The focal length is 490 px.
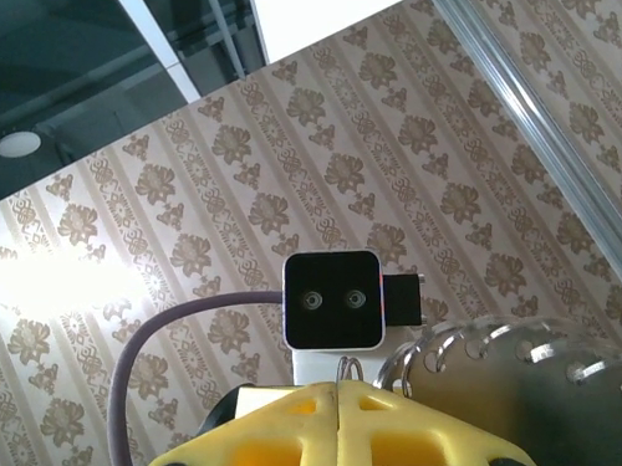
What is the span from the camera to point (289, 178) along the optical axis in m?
0.810

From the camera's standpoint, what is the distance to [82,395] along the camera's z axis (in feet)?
2.499

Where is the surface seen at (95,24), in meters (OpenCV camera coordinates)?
(-1.294, -1.254, 2.911)

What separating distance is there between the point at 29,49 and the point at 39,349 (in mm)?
2759

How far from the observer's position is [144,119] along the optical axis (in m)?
3.440

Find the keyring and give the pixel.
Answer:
(350, 369)

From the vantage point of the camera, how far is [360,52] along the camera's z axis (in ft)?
2.767

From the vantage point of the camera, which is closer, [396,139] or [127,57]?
[396,139]

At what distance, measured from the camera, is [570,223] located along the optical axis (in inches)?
30.55

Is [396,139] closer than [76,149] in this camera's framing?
Yes

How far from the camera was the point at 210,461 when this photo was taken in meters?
0.065

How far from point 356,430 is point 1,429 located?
87.8cm

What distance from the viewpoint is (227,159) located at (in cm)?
81.8

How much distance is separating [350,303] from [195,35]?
123.40 inches

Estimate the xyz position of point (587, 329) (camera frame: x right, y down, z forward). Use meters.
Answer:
(0.435, 0.153, 0.745)

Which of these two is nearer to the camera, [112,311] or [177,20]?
[112,311]

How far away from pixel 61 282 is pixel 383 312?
0.730 meters

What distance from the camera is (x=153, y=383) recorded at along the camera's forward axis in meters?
0.761
